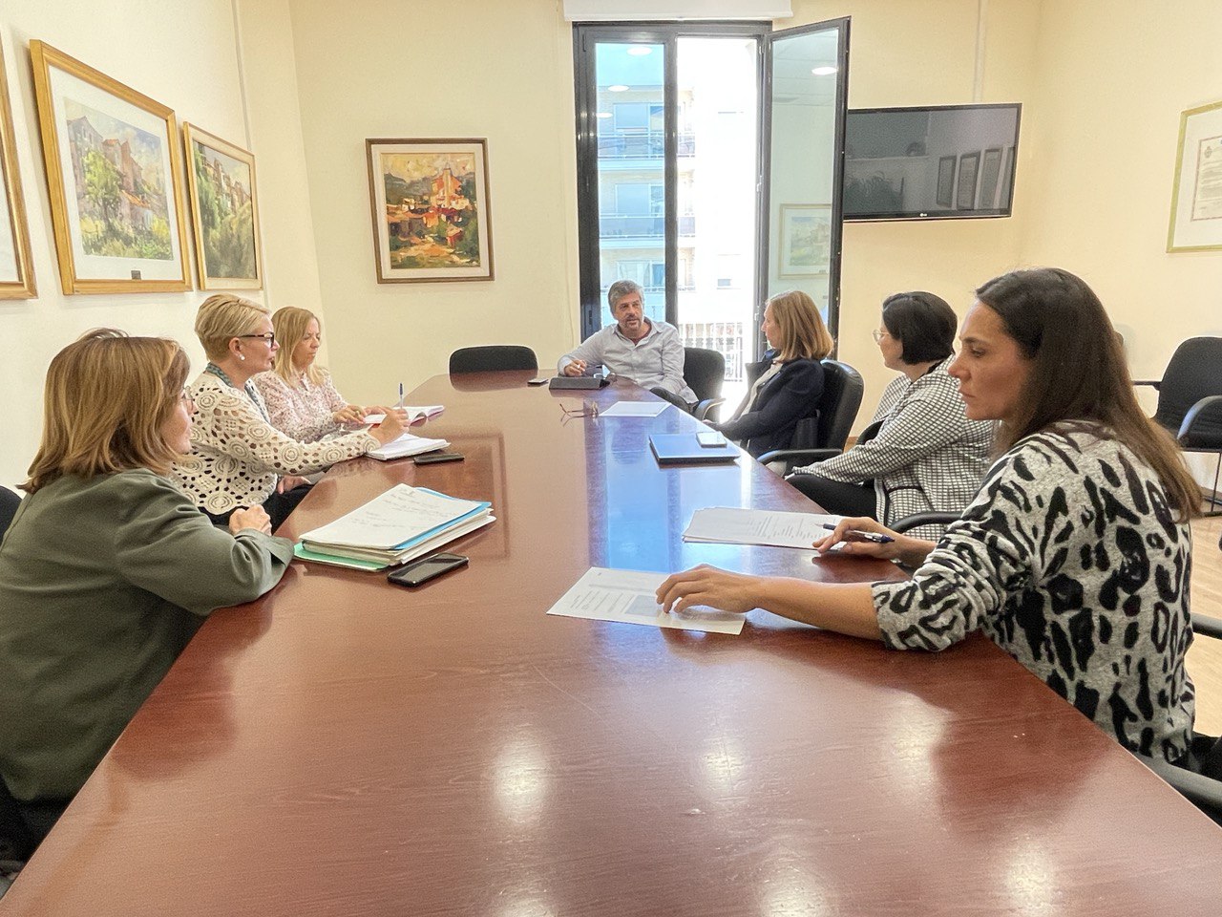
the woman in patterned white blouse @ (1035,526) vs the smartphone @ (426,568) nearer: woman in patterned white blouse
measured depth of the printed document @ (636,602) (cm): 155.5
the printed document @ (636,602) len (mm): 275
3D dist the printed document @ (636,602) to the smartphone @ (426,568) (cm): 38.6
